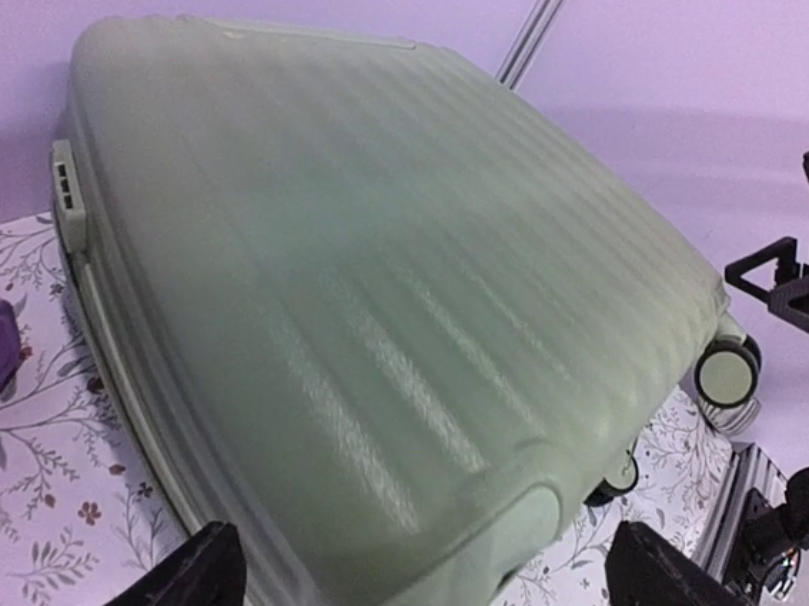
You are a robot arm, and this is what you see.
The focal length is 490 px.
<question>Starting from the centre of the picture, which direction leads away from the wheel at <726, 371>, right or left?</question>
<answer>left</answer>
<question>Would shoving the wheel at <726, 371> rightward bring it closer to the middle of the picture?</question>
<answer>no</answer>
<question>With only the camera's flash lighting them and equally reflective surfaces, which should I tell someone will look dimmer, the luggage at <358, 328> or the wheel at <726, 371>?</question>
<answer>the wheel</answer>
